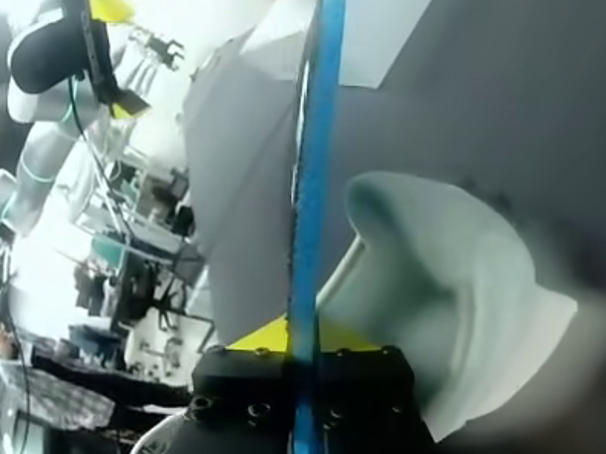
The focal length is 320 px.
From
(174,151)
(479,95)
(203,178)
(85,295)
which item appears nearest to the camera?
(479,95)

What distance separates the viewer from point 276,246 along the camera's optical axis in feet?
1.240

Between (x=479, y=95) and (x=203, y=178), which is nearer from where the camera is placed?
(x=479, y=95)

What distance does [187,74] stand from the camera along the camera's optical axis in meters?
3.883

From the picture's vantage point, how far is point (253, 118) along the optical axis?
2.167 ft

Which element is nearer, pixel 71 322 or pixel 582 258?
pixel 582 258

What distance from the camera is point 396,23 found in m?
0.293

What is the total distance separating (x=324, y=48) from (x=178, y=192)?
351.5cm

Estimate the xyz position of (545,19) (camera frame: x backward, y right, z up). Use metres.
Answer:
(-0.161, 0.193, 0.159)

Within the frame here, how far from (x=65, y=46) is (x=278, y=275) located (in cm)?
33.1

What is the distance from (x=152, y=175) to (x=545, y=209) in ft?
13.334

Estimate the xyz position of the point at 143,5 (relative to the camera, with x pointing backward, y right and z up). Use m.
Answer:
(-3.287, -2.239, 2.982)

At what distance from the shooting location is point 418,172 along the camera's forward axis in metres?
0.238

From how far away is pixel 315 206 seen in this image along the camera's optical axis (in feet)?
0.267

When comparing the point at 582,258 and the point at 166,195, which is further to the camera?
the point at 166,195

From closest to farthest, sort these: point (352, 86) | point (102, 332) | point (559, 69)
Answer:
point (559, 69)
point (352, 86)
point (102, 332)

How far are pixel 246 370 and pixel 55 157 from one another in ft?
1.975

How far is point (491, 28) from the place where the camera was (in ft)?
0.685

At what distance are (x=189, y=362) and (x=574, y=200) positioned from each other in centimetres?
292.7

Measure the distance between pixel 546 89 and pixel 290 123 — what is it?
380 millimetres

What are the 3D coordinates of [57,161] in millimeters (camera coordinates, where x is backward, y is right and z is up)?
(-472, -463, 110)

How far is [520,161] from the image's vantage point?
6.55 inches

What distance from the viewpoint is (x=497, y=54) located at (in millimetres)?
199
